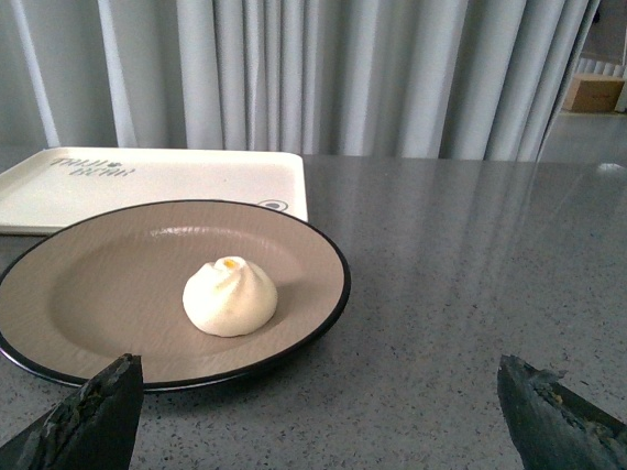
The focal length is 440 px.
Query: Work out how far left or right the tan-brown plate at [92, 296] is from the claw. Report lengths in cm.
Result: 13.3 centimeters left
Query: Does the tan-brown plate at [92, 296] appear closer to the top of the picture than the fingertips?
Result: yes
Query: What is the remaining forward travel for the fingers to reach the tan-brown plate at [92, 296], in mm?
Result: 173 millimeters
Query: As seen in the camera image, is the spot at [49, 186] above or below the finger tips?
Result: above
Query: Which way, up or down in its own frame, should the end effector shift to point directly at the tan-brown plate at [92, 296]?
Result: down
